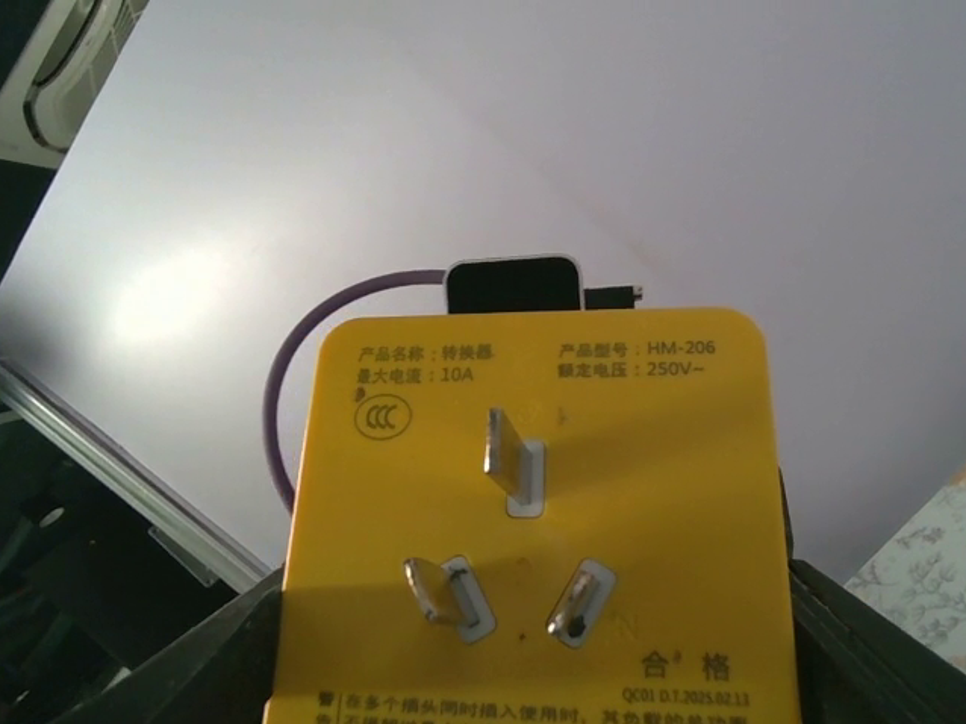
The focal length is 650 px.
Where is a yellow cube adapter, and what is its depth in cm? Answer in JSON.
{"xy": [536, 576], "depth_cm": 8.0}
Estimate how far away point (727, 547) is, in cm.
7.9
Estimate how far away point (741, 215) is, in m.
0.651
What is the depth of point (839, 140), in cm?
63.1
